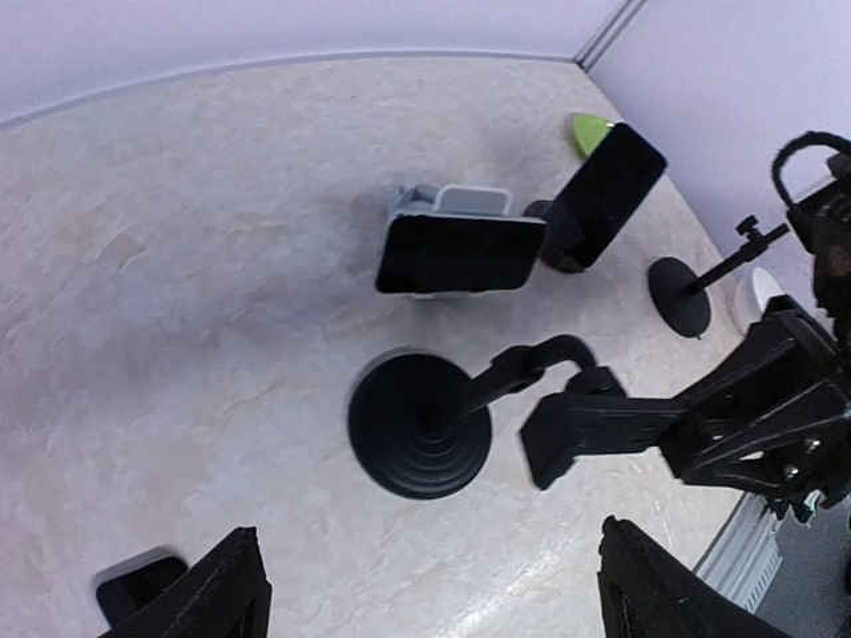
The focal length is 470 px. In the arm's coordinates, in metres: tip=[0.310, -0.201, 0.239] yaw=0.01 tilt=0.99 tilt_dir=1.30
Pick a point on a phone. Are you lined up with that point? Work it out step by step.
Phone: pixel (625, 166)
Spot straight below the gripper: (302, 545)
Gap right in the picture ≈ 0.259 m
Gap up in the picture ≈ 0.324 m
Picture right, in the arm's axes = (cos(yaw), sin(yaw)) = (cos(0.01), sin(0.01)) = (1.000, 0.010)
Picture up, in the arm's axes = (-sin(yaw), cos(yaw)) = (-0.010, 1.000)
Move = gap right * picture right + gap up * picture up = 0.259 * (1.000, 0.010) + 0.324 * (-0.010, 1.000) = (0.256, 0.327) m
New position = tip + move = (0.310, -0.201) + (0.256, 0.327) = (0.566, 0.126) m
Length of the move = sqrt(0.256^2 + 0.327^2) = 0.415 m
Lined up (within 0.02 m)? 0.415 >= 0.02, so no
